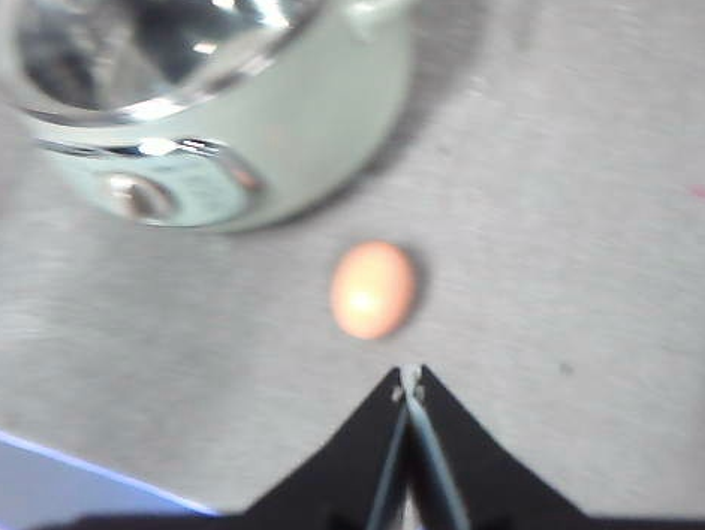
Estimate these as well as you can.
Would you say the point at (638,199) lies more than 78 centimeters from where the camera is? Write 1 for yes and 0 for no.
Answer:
0
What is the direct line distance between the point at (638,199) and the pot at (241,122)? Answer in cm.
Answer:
23.4
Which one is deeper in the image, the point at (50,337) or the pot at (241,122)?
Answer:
point at (50,337)
